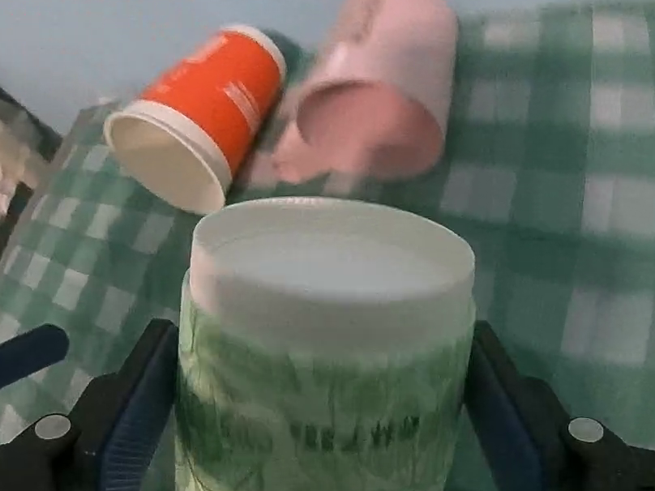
In this photo, the way the green-patterned white paper cup @ (x=326, y=320) must go, left or right, to reach the orange cup @ (x=186, y=133) is left.
the depth move for the green-patterned white paper cup @ (x=326, y=320) to reach the orange cup @ (x=186, y=133), relative to the camera, is farther
In image terms, the vertical direction the orange cup @ (x=186, y=133) must move to reach the green-patterned white paper cup @ (x=326, y=320) is down.
